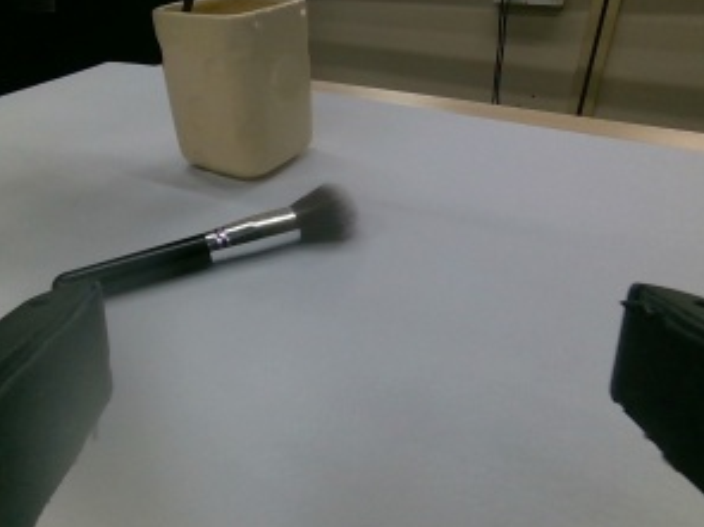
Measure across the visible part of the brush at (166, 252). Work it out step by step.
Real size ≈ 15.8 cm
Edge pixels: (58, 278), (351, 208)
Size in pixels = √((351 − 58)² + (278 − 208)²) = 301 px
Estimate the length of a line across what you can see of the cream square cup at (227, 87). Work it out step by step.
Real size ≈ 9.4 cm
Edge pixels: (171, 97), (308, 74)
Size in pixels = √((308 − 171)² + (97 − 74)²) = 139 px
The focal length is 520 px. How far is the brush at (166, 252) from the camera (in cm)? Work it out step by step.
Distance = focal length × real size / size in pixels = 520 × 15.8 / 301 = 27.3 cm
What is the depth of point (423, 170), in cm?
36.3
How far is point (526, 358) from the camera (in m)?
0.214
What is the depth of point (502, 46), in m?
1.406
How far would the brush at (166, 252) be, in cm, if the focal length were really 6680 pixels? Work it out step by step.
Distance = focal length × real size / size in pixels = 6680 × 15.8 / 301 = 350.6 cm
